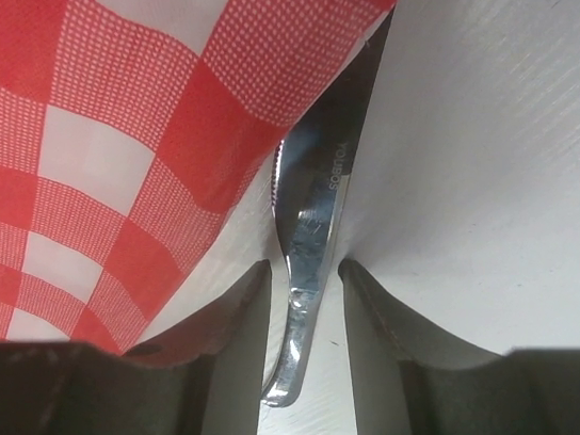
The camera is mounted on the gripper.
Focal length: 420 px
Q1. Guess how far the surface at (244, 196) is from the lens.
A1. 0.131m.

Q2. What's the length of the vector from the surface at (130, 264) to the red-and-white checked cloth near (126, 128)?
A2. 0.057m.

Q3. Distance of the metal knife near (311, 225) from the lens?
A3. 0.134m.

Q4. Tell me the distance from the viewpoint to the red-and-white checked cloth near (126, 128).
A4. 0.113m.

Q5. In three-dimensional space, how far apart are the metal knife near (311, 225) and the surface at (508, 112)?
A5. 0.064m.

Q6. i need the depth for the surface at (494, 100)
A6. 0.098m.

